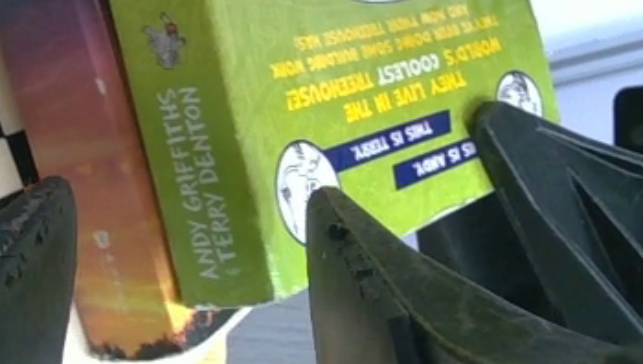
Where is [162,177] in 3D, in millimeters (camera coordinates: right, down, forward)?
(-33, -1, 163)

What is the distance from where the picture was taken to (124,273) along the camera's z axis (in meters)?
0.166

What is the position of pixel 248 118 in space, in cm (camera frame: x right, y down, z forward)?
(-1.5, -1.3, 15.9)

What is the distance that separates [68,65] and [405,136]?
8.4cm

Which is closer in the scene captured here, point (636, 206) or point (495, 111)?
point (495, 111)

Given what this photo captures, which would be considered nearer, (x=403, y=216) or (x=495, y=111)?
(x=403, y=216)

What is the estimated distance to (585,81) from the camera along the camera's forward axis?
805 mm

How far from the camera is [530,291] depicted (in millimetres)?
261

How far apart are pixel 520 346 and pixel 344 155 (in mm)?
109

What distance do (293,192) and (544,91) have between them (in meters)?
0.113

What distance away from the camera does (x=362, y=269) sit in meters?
0.101

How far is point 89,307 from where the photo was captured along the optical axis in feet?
0.565

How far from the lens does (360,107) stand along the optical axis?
18.7 cm

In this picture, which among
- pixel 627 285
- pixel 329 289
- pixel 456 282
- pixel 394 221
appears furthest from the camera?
pixel 627 285

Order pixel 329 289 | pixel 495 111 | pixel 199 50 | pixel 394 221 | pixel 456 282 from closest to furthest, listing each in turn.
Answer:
pixel 456 282 < pixel 329 289 < pixel 199 50 < pixel 394 221 < pixel 495 111

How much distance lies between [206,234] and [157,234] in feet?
0.035

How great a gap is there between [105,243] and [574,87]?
2.343 feet

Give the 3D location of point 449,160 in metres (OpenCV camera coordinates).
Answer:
(0.032, -0.006, 0.213)

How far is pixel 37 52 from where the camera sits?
16.0 centimetres

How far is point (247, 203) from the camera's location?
0.519 feet

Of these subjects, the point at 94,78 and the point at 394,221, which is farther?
the point at 394,221

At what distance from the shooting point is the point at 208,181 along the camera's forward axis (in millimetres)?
160

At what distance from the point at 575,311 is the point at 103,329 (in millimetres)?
131
